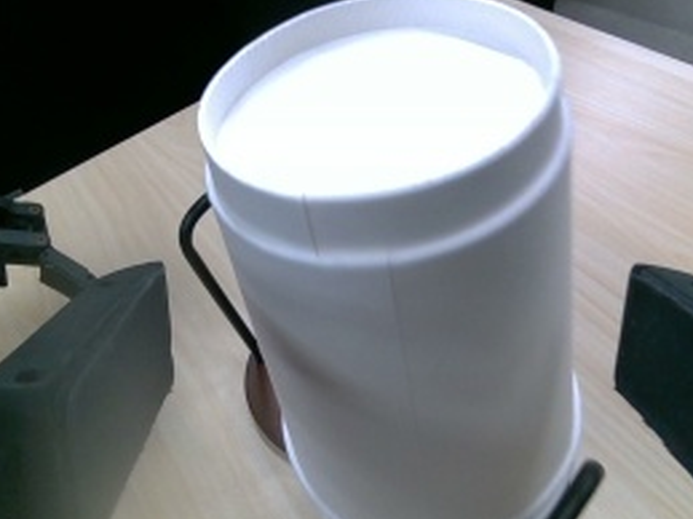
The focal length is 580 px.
estimated 3D distance, the point at (202,244) to the point at (614,81) ... 361 millimeters
the point at (654,65) range from camera ... 486 millimeters
distance camera to the point at (226,485) ... 314 millimeters
dist the point at (188,426) to the point at (654,65) ... 461 millimeters
estimated depth of the point at (614,81) ... 481 millimeters
